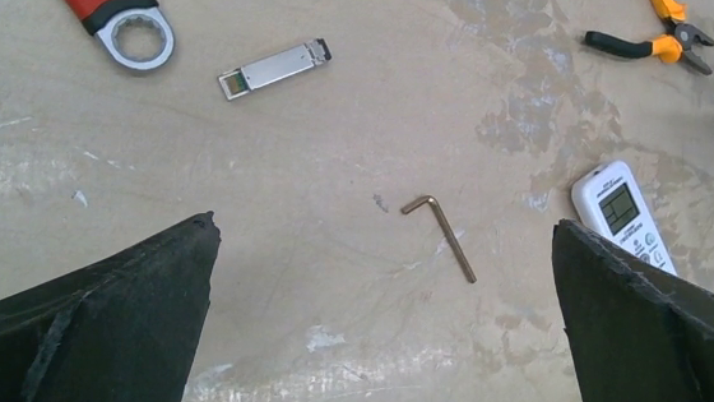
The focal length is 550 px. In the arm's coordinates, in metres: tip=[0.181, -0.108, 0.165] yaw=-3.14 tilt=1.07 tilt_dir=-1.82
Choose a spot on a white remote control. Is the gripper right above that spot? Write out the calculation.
White remote control: pixel (607, 198)
Spot straight below the gripper: (272, 230)
Gap right in the image ≈ 0.214 m
Gap up in the image ≈ 0.023 m
Image right, in the arm's axes = (cos(yaw), sin(yaw)) = (cos(-3.14), sin(-3.14)) = (-1.000, -0.002)
Image up, in the arm's axes = (-sin(yaw), cos(yaw)) = (0.002, -1.000)
Move = gap right * image right + gap up * image up = 0.214 * (-1.000, -0.002) + 0.023 * (0.002, -1.000) = (-0.214, -0.023) m
New position = tip + move = (0.181, -0.108) + (-0.214, -0.023) = (-0.033, -0.131) m
Length of the move = sqrt((-0.214)^2 + (-0.023)^2) = 0.215 m
Lined up (within 0.02 m)? 0.215 >= 0.02, so no
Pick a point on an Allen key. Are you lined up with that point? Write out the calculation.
Allen key: pixel (427, 198)
Spot straight below the gripper: (272, 230)
Gap right in the image ≈ 0.090 m
Gap up in the image ≈ 0.019 m
Image right, in the arm's axes = (cos(yaw), sin(yaw)) = (cos(-3.14), sin(-3.14)) = (-1.000, -0.002)
Image up, in the arm's axes = (-sin(yaw), cos(yaw)) = (0.002, -1.000)
Move = gap right * image right + gap up * image up = 0.090 * (-1.000, -0.002) + 0.019 * (0.002, -1.000) = (-0.090, -0.019) m
New position = tip + move = (0.181, -0.108) + (-0.090, -0.019) = (0.091, -0.127) m
Length of the move = sqrt((-0.090)^2 + (-0.019)^2) = 0.092 m
Lined up (within 0.02 m)? 0.092 >= 0.02, so no
